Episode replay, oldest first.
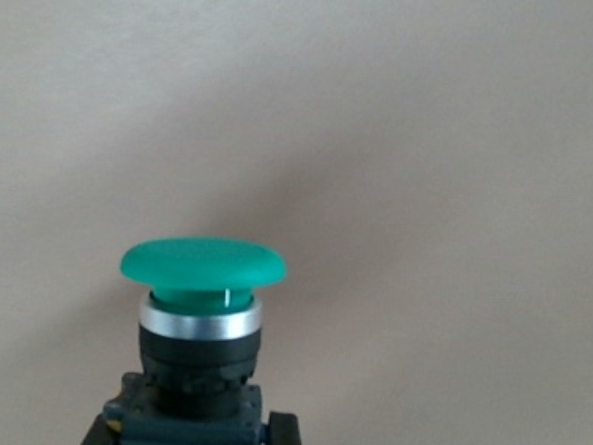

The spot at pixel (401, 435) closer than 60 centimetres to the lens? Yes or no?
yes
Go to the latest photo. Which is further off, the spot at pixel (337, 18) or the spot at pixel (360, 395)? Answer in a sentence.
In terms of distance to the camera, between the spot at pixel (337, 18) and the spot at pixel (360, 395) the larger belongs to the spot at pixel (360, 395).
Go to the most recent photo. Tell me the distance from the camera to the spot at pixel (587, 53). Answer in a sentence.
The distance between the lens and the spot at pixel (587, 53) is 33.6 centimetres.
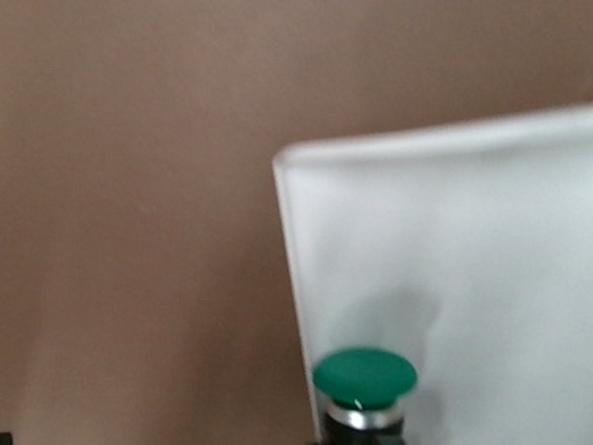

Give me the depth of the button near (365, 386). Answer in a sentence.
The button near (365, 386) appears at a camera distance of 22.8 centimetres.
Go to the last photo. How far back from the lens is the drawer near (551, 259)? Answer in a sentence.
The drawer near (551, 259) lies at roughly 24.8 centimetres from the camera.
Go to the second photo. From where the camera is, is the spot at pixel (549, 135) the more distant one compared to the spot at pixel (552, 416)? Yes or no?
no
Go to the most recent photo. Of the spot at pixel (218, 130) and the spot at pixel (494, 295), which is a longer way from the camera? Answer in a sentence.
Of the spot at pixel (218, 130) and the spot at pixel (494, 295), the one farther from the camera is the spot at pixel (218, 130).
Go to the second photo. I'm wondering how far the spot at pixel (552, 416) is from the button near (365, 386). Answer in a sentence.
The distance separating the button near (365, 386) and the spot at pixel (552, 416) is roughly 9.2 centimetres.
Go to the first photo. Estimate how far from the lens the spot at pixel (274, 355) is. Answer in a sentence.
The spot at pixel (274, 355) is at a depth of 35.2 centimetres.
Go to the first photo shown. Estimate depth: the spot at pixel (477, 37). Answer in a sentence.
Relative to the camera, the spot at pixel (477, 37) sits at a depth of 32.7 centimetres.
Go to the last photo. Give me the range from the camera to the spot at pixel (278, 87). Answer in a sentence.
Judging by eye, the spot at pixel (278, 87) is 30.4 centimetres from the camera.
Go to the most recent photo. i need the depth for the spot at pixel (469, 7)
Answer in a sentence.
The estimated depth of the spot at pixel (469, 7) from the camera is 29.3 centimetres.
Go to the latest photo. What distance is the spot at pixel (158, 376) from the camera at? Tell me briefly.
The spot at pixel (158, 376) sits 33.9 centimetres from the camera.
